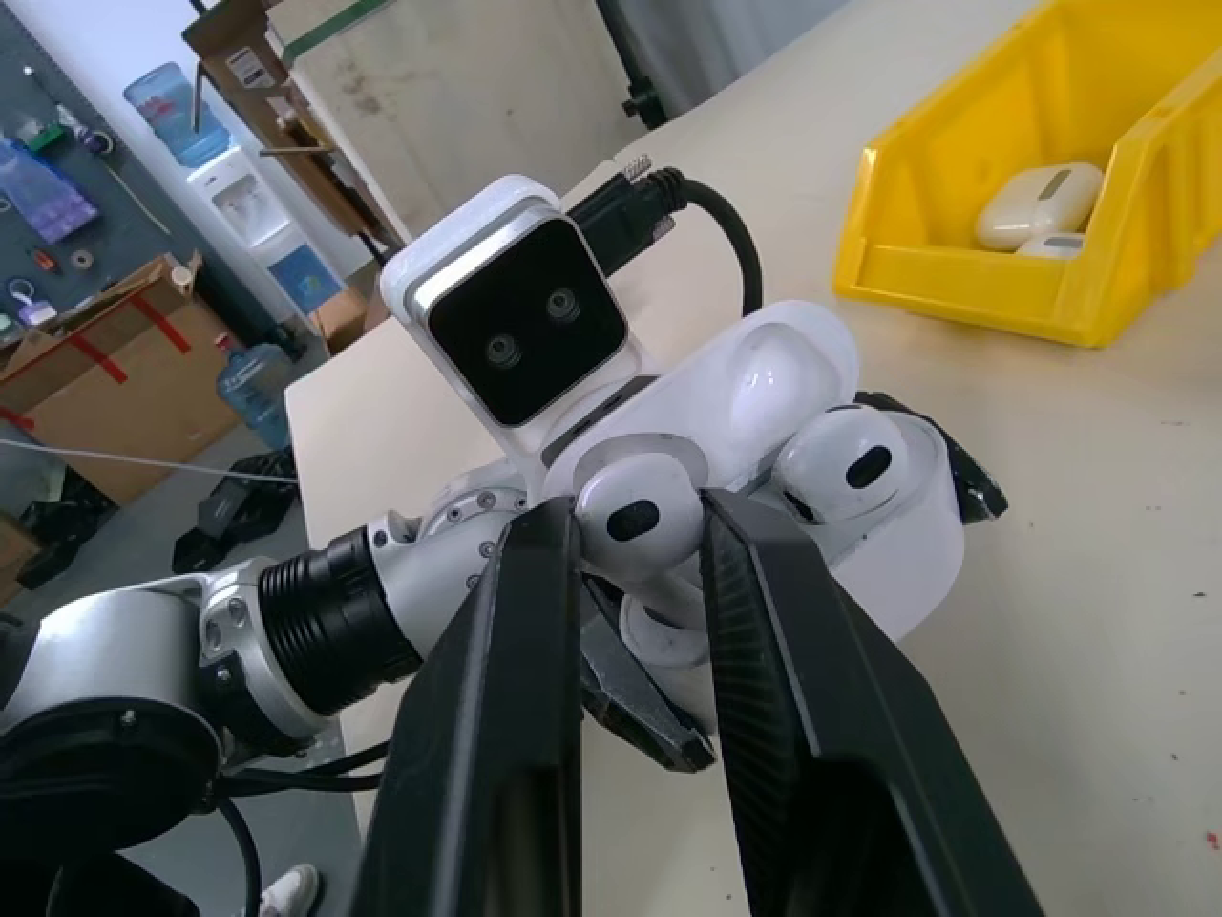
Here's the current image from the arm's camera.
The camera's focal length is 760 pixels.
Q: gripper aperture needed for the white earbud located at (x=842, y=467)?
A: 2.2 cm
